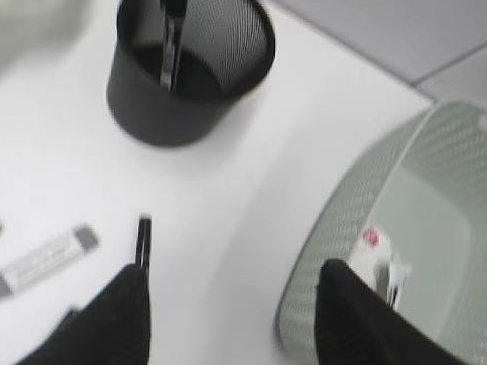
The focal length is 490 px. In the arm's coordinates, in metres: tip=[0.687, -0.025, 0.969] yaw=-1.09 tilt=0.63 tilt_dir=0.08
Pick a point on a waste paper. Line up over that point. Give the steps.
Waste paper: pixel (382, 263)
Where the gripper would land: (143, 279)
Offset right in the picture ~ 0.165 m
Offset up in the picture ~ 0.010 m
Picture right, in the arm's axes = (cos(yaw), sin(yaw)) = (cos(-1.09), sin(-1.09)) = (0.462, -0.887)
Picture up, in the arm's axes = (-sin(yaw), cos(yaw)) = (0.887, 0.462)
Move = offset right * picture right + offset up * picture up = 0.165 * (0.462, -0.887) + 0.010 * (0.887, 0.462) = (0.085, -0.142) m
Goal = tip + move = (0.687, -0.025) + (0.085, -0.142) = (0.772, -0.167) m
Distance to move = sqrt(0.085**2 + (-0.142)**2) = 0.165 m
Lined up before moving (within 0.02 m)? 0.165 >= 0.02, so no
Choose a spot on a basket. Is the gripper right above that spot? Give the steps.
Basket: pixel (442, 242)
Where the gripper would land: (143, 279)
Offset right in the picture ~ 0.230 m
Offset up in the picture ~ 0.026 m
Picture right, in the arm's axes = (cos(yaw), sin(yaw)) = (cos(-1.09), sin(-1.09)) = (0.462, -0.887)
Picture up, in the arm's axes = (-sin(yaw), cos(yaw)) = (0.887, 0.462)
Move = offset right * picture right + offset up * picture up = 0.230 * (0.462, -0.887) + 0.026 * (0.887, 0.462) = (0.129, -0.192) m
Goal = tip + move = (0.687, -0.025) + (0.129, -0.192) = (0.816, -0.217) m
Distance to move = sqrt(0.129**2 + (-0.192)**2) = 0.231 m
Lined up (within 0.02 m)? 0.231 >= 0.02, so no
